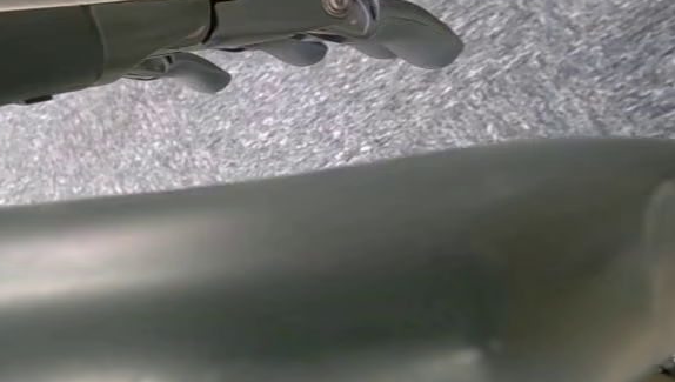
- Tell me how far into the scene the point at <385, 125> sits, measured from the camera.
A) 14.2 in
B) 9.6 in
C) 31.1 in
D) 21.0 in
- D
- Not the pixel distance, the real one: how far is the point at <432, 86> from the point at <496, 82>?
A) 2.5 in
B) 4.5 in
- A
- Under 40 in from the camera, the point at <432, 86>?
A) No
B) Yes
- B
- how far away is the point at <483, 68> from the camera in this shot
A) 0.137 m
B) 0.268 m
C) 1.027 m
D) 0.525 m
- D
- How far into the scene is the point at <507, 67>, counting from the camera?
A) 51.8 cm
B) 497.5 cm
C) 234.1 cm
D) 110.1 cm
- A
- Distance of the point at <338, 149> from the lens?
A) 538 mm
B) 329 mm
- A
